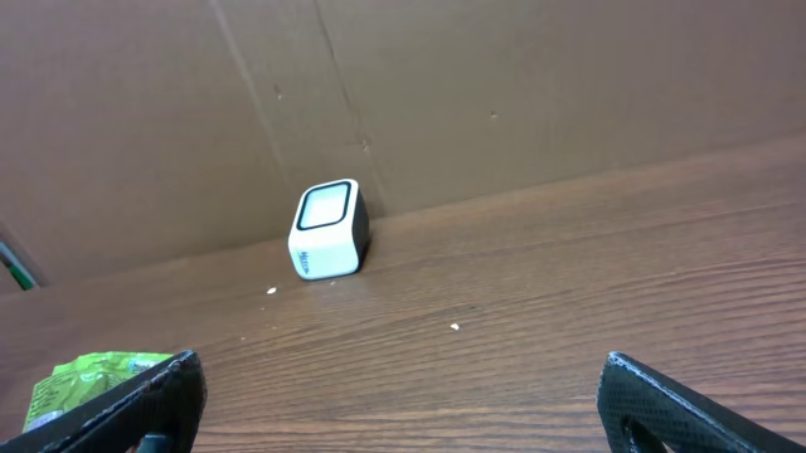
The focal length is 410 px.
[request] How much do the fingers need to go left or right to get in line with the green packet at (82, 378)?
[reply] Left by 302 mm
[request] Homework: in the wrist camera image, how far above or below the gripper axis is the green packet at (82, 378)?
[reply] Down by 220 mm
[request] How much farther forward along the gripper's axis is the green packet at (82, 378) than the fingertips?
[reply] About 214 mm
